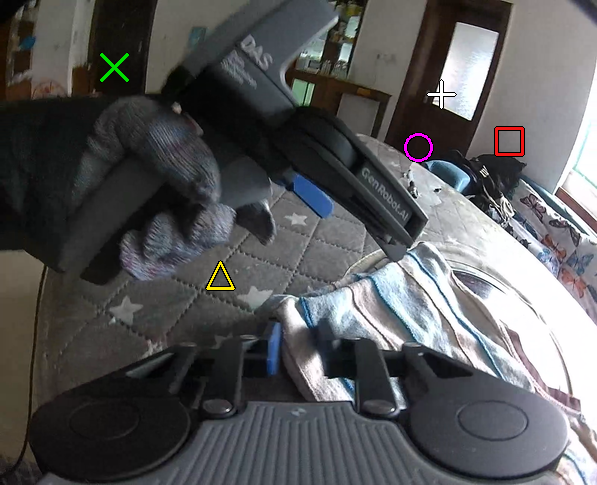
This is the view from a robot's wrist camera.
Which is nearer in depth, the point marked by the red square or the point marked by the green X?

point marked by the red square

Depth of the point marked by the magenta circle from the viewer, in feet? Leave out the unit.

7.5

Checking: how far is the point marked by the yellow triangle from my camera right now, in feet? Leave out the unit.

0.7

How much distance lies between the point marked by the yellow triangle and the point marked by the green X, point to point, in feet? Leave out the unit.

16.2

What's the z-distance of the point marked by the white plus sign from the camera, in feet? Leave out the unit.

6.9

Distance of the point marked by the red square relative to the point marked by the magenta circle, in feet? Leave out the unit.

3.1

